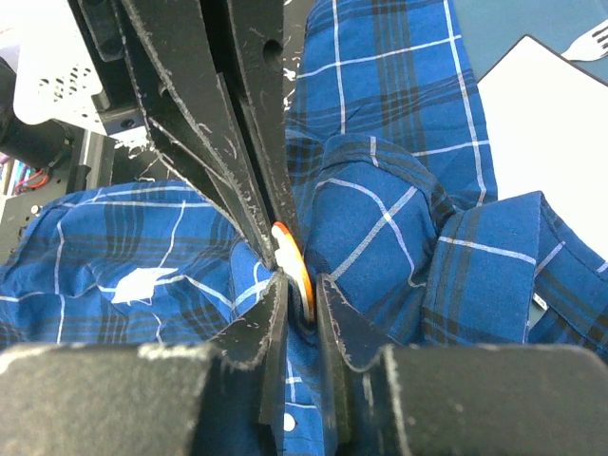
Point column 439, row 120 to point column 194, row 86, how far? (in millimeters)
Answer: 238 millimeters
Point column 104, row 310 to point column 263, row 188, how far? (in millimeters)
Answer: 303 millimeters
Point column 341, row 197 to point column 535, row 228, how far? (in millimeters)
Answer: 111 millimeters
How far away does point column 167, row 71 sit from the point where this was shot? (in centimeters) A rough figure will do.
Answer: 11 centimeters
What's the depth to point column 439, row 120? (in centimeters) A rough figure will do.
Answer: 30 centimeters
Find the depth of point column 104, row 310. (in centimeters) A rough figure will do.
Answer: 37 centimeters
